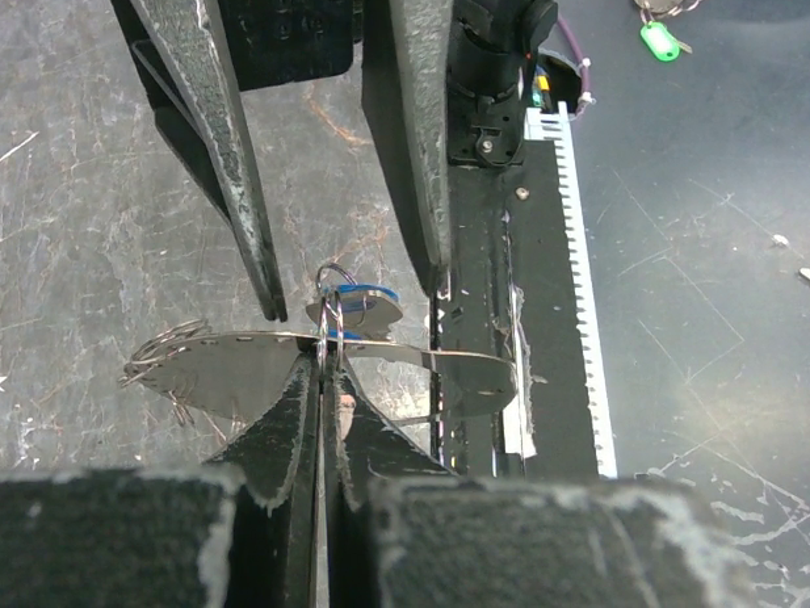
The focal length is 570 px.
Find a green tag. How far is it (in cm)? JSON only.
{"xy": [658, 37], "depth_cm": 57.3}
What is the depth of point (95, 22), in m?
0.592
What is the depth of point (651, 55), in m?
0.570
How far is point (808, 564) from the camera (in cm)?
37.9
